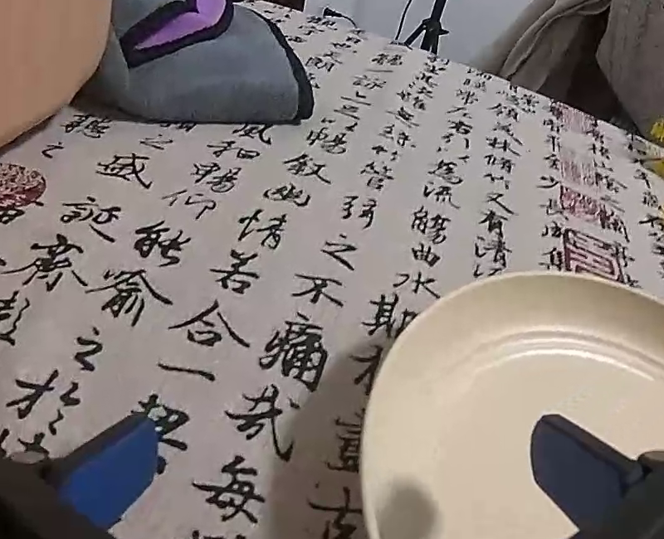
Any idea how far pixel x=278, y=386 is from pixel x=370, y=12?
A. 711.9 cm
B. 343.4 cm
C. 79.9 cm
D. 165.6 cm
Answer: D
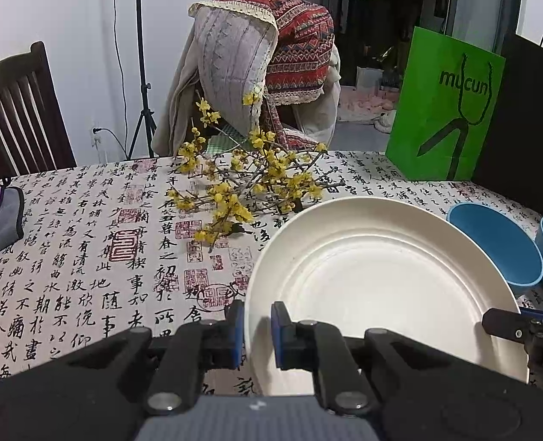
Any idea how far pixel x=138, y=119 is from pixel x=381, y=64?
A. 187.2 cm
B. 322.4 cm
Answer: B
